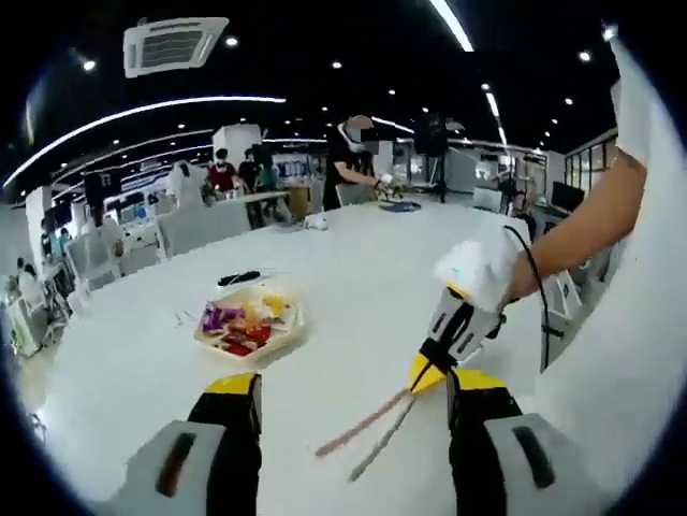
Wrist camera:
### Tell me how far into the scene point (189, 350) sits, measured from the camera.
22.0 cm

### Could you tell me how far apart point (280, 448) and point (531, 371) really are?
22.6 cm

### Check whether point (531, 371) lies at a greater depth than point (208, 366). Reply YES or NO.
NO

### Point (310, 448) and point (179, 386): which one is nearer to the camera?
point (310, 448)

### how far away is point (280, 448) from the camera in this shot
13.5 cm

### Say whether point (273, 364) is located less than 25 cm from the camera that shot this. Reply YES or NO.
YES

### Let me check the distance from point (310, 448) to point (208, 366).
14.7 cm

